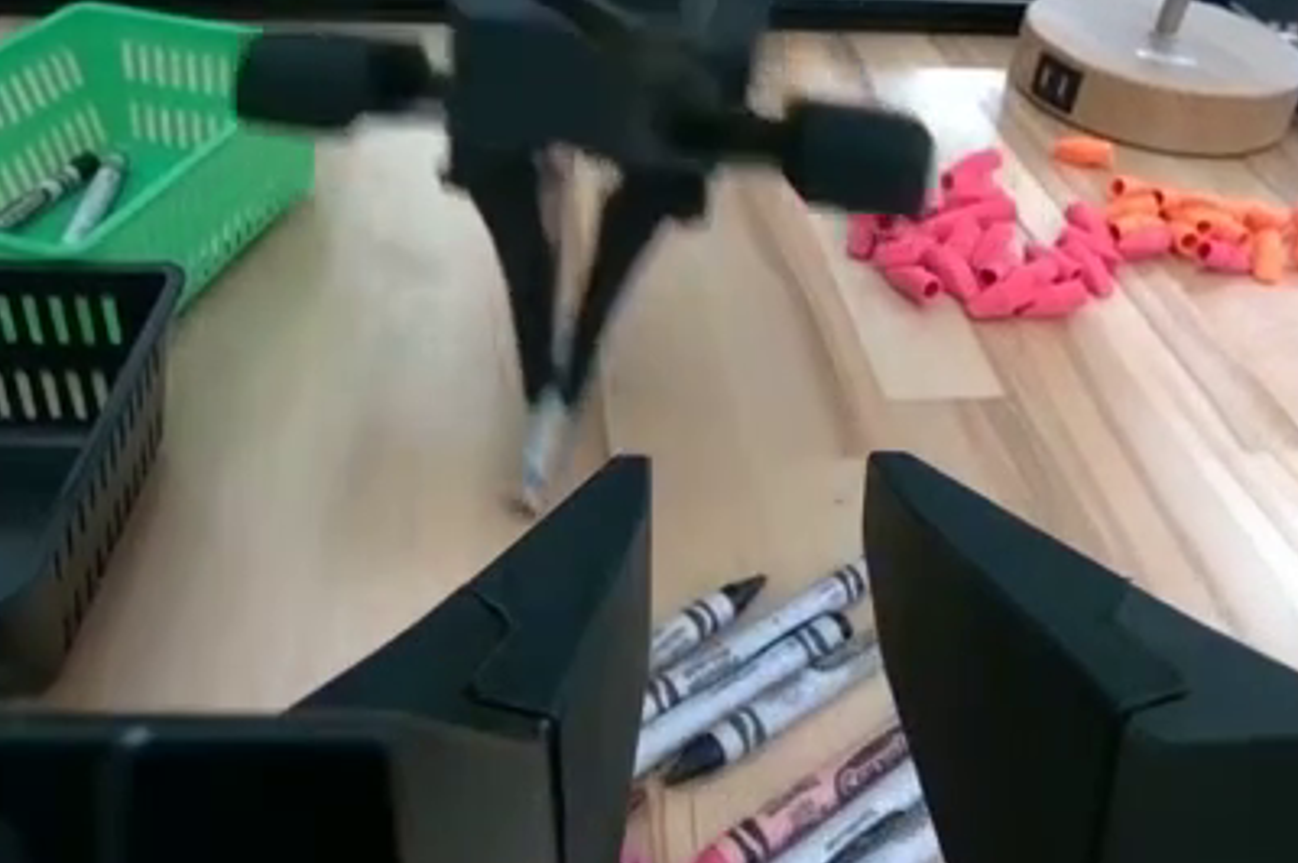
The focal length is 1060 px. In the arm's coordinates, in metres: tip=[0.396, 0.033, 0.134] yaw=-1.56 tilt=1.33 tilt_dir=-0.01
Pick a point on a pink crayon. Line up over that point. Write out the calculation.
Pink crayon: pixel (832, 786)
Going straight down, the gripper lands: below the picture
Error right in the picture ~ 0.036 m
Error up in the picture ~ 0.052 m
Picture right, in the arm's axes = (cos(yaw), sin(yaw)) = (cos(-1.56), sin(-1.56)) = (0.011, -1.000)
Picture up, in the arm's axes = (-sin(yaw), cos(yaw)) = (1.000, 0.011)
Move = error right * picture right + error up * picture up = 0.036 * (0.011, -1.000) + 0.052 * (1.000, 0.011) = (0.052, -0.035) m
New position = tip + move = (0.396, 0.033) + (0.052, -0.035) = (0.448, -0.002) m
Distance to move = sqrt(0.052**2 + (-0.035)**2) = 0.063 m
Lined up already (within 0.02 m)? 0.063 >= 0.02, so no
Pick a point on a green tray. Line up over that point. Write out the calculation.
Green tray: pixel (105, 82)
Going straight down, the gripper lands: below the picture
Error right in the picture ~ -0.232 m
Error up in the picture ~ 0.326 m
Picture right, in the arm's axes = (cos(yaw), sin(yaw)) = (cos(-1.56), sin(-1.56)) = (0.011, -1.000)
Picture up, in the arm's axes = (-sin(yaw), cos(yaw)) = (1.000, 0.011)
Move = error right * picture right + error up * picture up = -0.232 * (0.011, -1.000) + 0.326 * (1.000, 0.011) = (0.323, 0.236) m
New position = tip + move = (0.396, 0.033) + (0.323, 0.236) = (0.719, 0.269) m
Distance to move = sqrt(0.323**2 + 0.236**2) = 0.400 m
Lined up already (within 0.02 m)? 0.400 >= 0.02, so no
